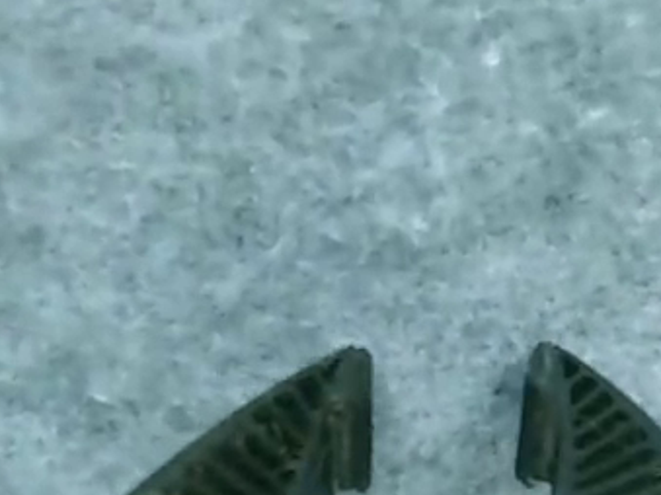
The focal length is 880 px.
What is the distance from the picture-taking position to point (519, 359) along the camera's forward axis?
4.80 inches

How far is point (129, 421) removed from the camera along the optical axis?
4.89 inches

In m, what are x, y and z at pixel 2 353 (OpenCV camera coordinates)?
(-0.043, 0.014, 0.123)

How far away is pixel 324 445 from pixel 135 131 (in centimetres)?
4.8

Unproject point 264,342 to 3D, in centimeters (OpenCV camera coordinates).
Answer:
(-0.9, 1.3, 12.2)

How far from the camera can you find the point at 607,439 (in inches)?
3.97

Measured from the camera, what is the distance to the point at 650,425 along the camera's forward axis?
10.3 cm

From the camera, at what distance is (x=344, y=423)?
4.05 inches

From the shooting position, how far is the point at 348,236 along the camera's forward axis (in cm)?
11.9

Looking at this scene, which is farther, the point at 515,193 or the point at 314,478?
the point at 515,193

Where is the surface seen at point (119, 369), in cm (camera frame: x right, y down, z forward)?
(-2.8, 1.6, 12.3)

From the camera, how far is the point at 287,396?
0.343 ft

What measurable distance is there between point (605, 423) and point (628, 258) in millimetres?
27

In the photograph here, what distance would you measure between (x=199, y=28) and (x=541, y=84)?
4.6 centimetres

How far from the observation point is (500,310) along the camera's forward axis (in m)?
0.121

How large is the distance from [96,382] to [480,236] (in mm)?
55

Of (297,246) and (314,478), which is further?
(297,246)

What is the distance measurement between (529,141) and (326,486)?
0.169 ft

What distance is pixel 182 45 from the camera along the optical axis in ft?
0.381
